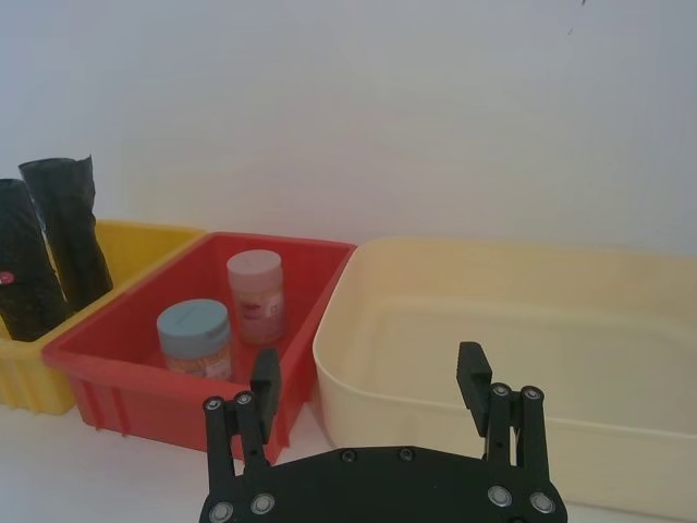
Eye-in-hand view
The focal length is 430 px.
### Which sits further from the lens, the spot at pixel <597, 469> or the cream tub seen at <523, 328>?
The cream tub seen at <523, 328> is the more distant one.

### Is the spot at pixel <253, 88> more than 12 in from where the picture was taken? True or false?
True.

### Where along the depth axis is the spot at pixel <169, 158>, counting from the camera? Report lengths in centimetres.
53.6 cm from the camera.

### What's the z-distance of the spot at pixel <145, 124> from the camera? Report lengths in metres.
Looks like 0.523 m.

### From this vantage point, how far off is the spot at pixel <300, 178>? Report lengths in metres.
0.504 m.

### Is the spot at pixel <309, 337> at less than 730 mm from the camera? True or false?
True.

